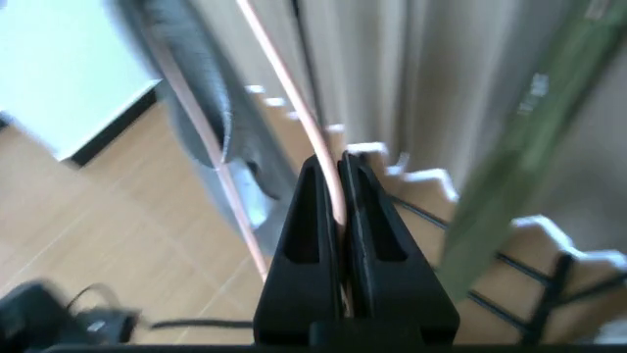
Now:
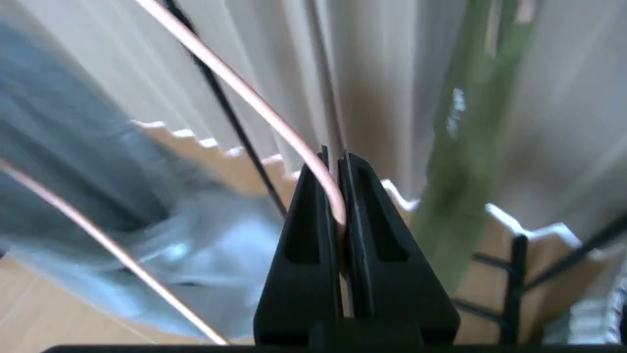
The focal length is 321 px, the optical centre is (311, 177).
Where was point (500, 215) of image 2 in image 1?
[551, 229]
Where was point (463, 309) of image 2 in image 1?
[487, 307]
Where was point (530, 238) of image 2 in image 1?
[580, 259]
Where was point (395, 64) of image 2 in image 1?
[480, 46]
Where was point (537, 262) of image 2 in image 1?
[580, 282]
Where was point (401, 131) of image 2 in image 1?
[468, 119]
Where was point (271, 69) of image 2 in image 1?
[356, 31]
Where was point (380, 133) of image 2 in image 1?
[446, 117]
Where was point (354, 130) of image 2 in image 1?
[420, 109]
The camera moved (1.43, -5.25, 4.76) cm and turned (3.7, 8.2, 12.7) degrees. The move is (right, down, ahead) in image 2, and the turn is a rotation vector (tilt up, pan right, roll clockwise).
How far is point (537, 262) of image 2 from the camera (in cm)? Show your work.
In image 1: (580, 282)
Lens distortion: small
Corrected for the turn = (580, 282) rotated by (-3.7, -8.2, -12.7) degrees = (530, 241)
Parallax in y = 241 − 262 = -21 px
Pixels from centre = 241 − 177 = 64 px
Depth = (focal length × move down − pixels from centre × move ahead) ÷ parallax = (321 × (-5.25) − 64 × 4.76) ÷ (-21) = (-1685.25 − 304.64) ÷ (-21) = -1989.89 ÷ (-21) = 94.8 cm
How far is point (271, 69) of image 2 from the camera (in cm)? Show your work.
In image 1: (356, 31)
Lens distortion: small
Corrected for the turn = (356, 31) rotated by (-3.7, -8.2, -12.7) degrees = (280, 54)
Parallax in y = 54 − 69 = -15 px
Pixels from centre = 54 − 177 = -123 px
Depth = (focal length × move down − pixels from centre × move ahead) ÷ parallax = (321 × (-5.25) − (-123) × 4.76) ÷ (-15) = (-1685.25 − (-585.48)) ÷ (-15) = -1099.77 ÷ (-15) = 73.3 cm
